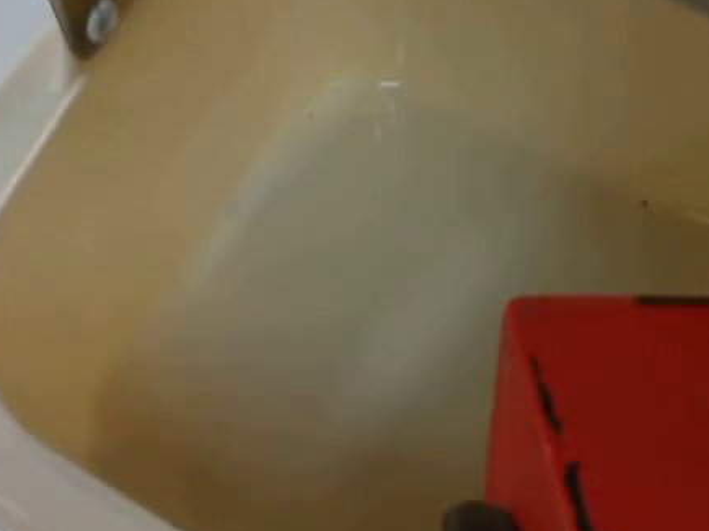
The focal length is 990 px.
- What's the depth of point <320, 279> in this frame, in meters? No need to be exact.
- approx. 0.39 meters
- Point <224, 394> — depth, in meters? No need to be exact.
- approx. 0.37 meters
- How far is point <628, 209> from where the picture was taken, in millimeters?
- approx. 397 millimeters
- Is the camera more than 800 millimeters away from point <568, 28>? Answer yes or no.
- no
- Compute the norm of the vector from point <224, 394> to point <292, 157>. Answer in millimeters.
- approx. 106 millimeters
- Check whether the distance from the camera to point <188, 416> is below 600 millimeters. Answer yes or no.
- yes
